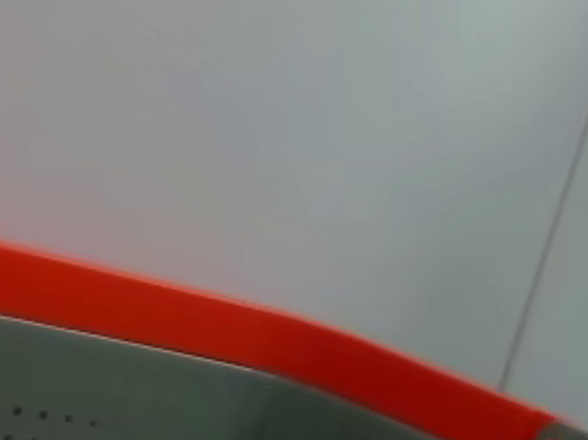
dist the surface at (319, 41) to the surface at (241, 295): 107 mm.
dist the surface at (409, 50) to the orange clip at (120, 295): 179 mm.
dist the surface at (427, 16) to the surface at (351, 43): 46 mm.
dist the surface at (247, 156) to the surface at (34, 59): 104 mm.
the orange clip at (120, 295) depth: 487 mm.
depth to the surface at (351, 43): 562 mm.
